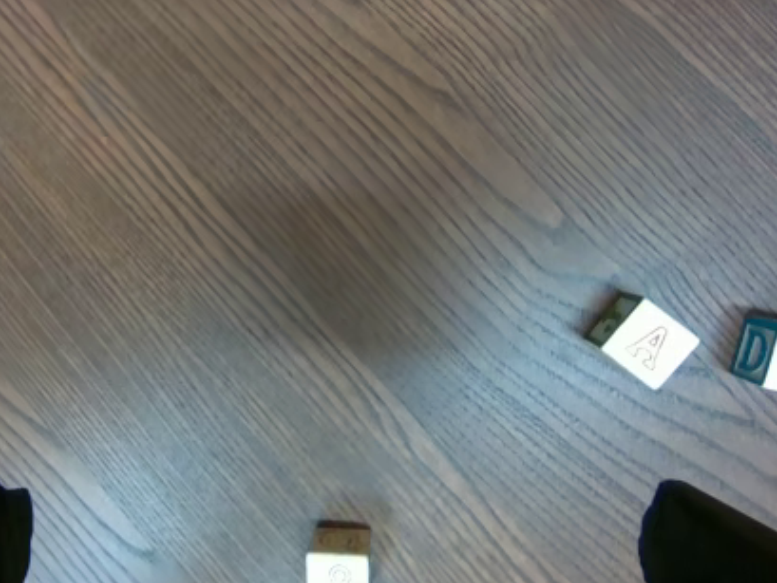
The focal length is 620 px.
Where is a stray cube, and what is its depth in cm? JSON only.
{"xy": [337, 559], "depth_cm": 30.1}
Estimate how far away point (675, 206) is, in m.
0.289
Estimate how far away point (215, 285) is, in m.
0.327
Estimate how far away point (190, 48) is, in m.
0.318
